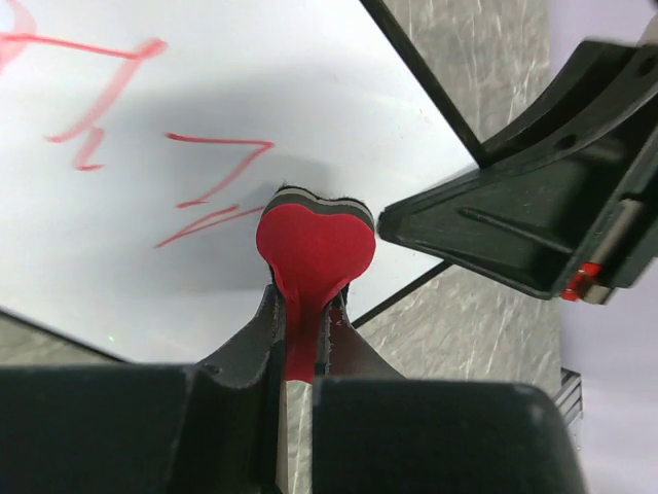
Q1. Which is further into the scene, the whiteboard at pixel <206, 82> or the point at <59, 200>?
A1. I think the point at <59, 200>.

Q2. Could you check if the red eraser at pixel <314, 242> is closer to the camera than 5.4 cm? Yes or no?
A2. No

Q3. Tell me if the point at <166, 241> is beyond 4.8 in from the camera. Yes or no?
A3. Yes

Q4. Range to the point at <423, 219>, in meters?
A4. 0.174 m.

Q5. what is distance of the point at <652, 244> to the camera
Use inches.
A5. 6.0 in or so.

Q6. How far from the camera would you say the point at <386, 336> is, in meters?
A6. That's 0.379 m.

